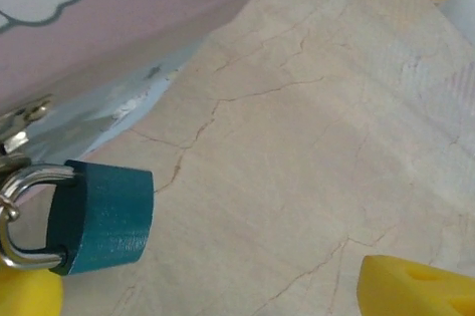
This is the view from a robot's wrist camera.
Could you tell me how far to the left or right the padlock seen at [101, 212] is from the fingers?
left: 2.3 cm

From the end effector's own viewpoint, up or down to point at the padlock seen at [101, 212]?
up

